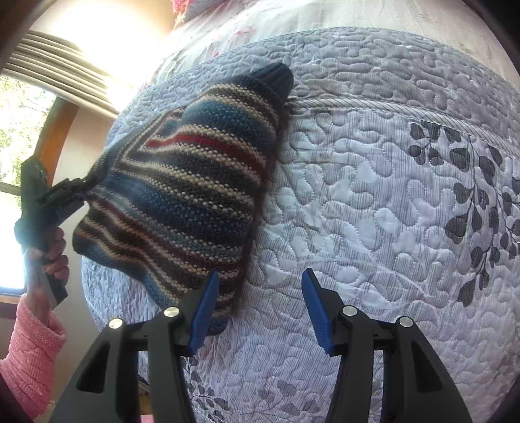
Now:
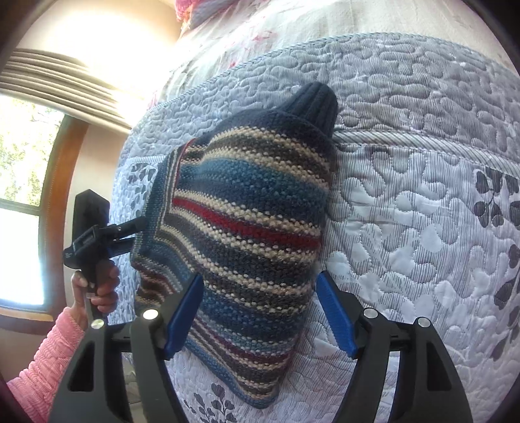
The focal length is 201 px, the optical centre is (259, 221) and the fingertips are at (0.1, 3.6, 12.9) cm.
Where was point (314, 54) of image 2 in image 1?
[282, 45]
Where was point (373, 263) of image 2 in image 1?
[315, 194]
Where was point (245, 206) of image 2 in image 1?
[208, 147]
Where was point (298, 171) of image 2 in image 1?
[251, 110]
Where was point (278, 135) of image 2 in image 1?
[241, 88]
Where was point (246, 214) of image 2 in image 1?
[208, 154]
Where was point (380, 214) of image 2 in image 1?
[320, 156]
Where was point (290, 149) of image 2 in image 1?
[248, 96]
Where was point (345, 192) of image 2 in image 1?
[292, 142]
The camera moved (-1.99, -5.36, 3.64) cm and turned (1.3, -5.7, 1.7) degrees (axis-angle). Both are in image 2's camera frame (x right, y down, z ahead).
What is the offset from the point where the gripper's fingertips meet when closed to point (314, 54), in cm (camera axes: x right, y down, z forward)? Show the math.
In image 1: (282, 45)
Lens distortion: too large to triangulate
Depth ≈ 17.5 cm
Right of the camera ≈ 6.8 cm
Down from the camera ≈ -20.5 cm
From the fingertips = (right, down, depth) - fingertips = (6.8, -20.5, 17.5) - (0.1, 3.6, 12.9) = (6.7, -24.1, 4.6) cm
Between the fingers? no
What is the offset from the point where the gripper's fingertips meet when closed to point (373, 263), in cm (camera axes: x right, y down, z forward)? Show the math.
In image 1: (315, 194)
Lens distortion: too large to triangulate
Depth ≈ 13.0 cm
Right of the camera ≈ 8.5 cm
Down from the camera ≈ 3.1 cm
From the fingertips = (right, down, depth) - fingertips = (8.5, 3.1, 13.0) - (0.1, 3.6, 12.9) = (8.4, -0.5, 0.1) cm
Between the fingers? no
